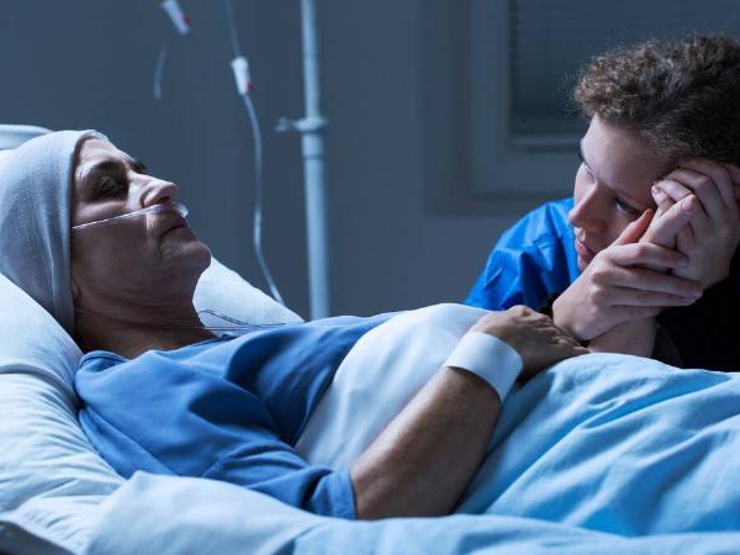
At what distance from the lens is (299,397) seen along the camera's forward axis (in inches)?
47.9

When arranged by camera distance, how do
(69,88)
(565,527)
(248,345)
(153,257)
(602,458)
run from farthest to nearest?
(69,88), (153,257), (248,345), (602,458), (565,527)

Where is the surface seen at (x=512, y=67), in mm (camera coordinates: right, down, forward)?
(433, -639, 3301)

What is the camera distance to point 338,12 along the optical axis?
3220mm

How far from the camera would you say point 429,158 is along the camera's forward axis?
10.6ft

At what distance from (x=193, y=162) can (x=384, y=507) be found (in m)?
2.34

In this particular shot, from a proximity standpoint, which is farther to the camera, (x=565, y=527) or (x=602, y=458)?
(x=602, y=458)

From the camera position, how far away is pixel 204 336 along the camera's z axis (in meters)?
1.60

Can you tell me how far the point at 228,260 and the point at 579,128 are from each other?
3.72ft

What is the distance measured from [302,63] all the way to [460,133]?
512 mm

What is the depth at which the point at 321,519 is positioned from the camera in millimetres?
891

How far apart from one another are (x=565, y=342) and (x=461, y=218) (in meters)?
1.97

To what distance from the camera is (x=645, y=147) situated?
1493 mm

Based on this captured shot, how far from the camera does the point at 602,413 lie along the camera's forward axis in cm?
109

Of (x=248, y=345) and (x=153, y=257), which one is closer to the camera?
(x=248, y=345)

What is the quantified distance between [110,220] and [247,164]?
5.77 feet

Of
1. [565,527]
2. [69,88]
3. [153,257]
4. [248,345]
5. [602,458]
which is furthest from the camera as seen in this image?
[69,88]

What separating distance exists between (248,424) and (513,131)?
2.35 metres

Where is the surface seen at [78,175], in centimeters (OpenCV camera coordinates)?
(-42, -15, 160)

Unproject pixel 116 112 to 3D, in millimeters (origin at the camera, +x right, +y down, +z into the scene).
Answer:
(-664, -432, 2886)

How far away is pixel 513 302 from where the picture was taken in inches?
70.8

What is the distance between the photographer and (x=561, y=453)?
3.47 feet

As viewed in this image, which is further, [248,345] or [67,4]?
[67,4]
